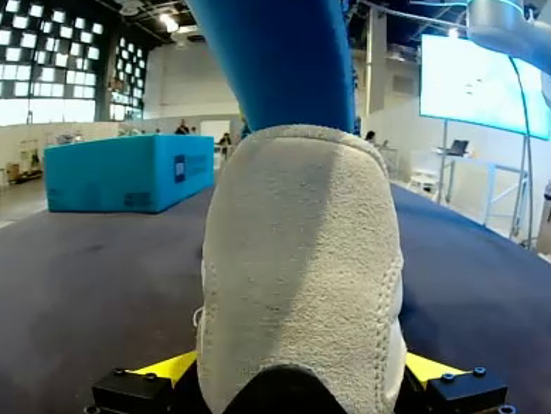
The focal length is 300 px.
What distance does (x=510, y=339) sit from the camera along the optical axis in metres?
0.162

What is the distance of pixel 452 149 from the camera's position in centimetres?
352.8

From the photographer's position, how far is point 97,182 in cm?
50.1

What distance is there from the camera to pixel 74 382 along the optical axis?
12.3 cm

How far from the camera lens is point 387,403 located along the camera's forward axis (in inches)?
2.63

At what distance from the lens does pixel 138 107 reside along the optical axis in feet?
22.462

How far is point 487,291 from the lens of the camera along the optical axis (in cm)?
24.3

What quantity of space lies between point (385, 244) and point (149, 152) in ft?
1.593

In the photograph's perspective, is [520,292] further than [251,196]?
Yes

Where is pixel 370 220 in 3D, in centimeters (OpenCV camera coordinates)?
(2.7, 0.4, 8.2)

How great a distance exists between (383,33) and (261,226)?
6617mm

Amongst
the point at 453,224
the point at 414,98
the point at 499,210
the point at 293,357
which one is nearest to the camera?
the point at 293,357

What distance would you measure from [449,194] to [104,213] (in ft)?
14.704

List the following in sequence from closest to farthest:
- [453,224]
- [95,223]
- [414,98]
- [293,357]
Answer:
[293,357] < [95,223] < [453,224] < [414,98]

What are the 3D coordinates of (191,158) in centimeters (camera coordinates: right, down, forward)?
(-19.2, -11.4, 66.5)

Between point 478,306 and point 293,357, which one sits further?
point 478,306

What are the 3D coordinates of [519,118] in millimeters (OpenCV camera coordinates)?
(1636, -674, 1490)

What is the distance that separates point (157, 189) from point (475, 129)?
4236mm

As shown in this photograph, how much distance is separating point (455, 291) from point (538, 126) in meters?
2.129

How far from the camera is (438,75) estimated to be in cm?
173.0

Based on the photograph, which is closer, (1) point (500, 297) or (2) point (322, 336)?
(2) point (322, 336)

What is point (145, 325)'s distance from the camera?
190 mm

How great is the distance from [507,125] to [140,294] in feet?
7.324
